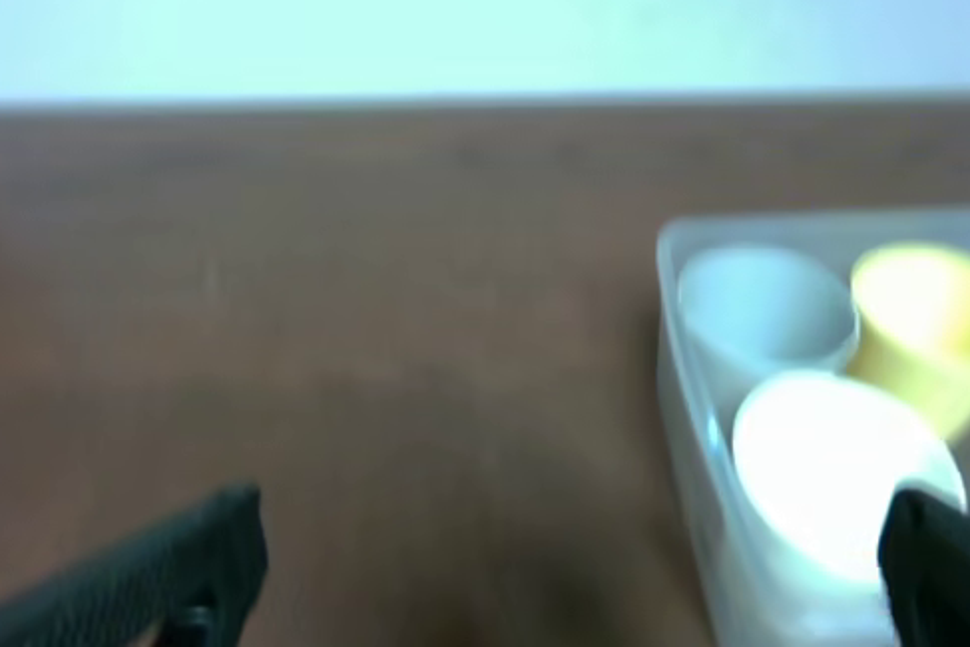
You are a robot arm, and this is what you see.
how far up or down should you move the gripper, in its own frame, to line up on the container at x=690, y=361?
down 5.7 centimeters
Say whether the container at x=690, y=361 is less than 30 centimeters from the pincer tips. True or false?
true
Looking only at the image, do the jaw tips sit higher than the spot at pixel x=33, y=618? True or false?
true
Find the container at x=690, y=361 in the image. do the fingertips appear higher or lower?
lower
